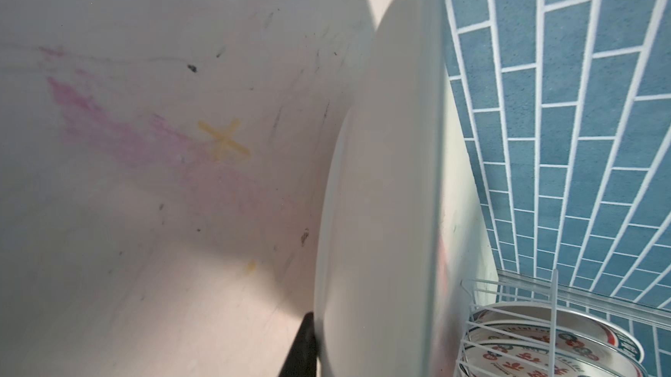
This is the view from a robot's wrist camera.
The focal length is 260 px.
hmm, the small plate at <488, 358>... left of my hand or right? Answer: Right.
Vertically, in the tool's frame, how far is it from the tool tip's line to the small plate at <488, 358>? Answer: 24.7 cm down.
Project the fingertip-to-small plate at <488, 358> vector onto the approach axis: how long is it? Answer: 12.5 cm.
